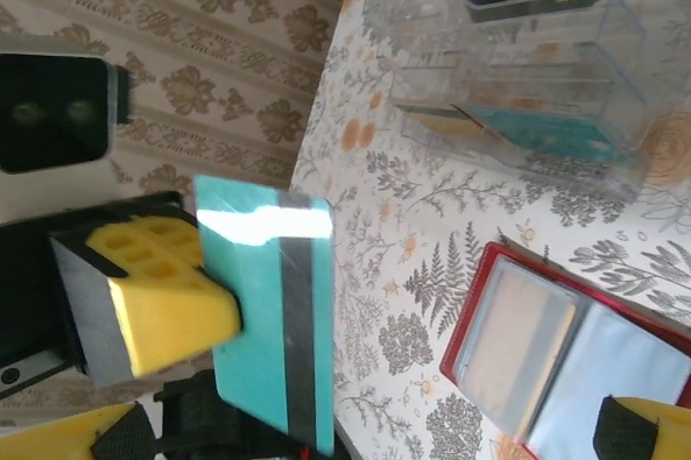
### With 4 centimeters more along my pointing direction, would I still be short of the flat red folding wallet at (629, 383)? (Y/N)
Y.

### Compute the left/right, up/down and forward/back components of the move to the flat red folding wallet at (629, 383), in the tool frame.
Right by 0.12 meters, down by 0.08 meters and forward by 0.10 meters.

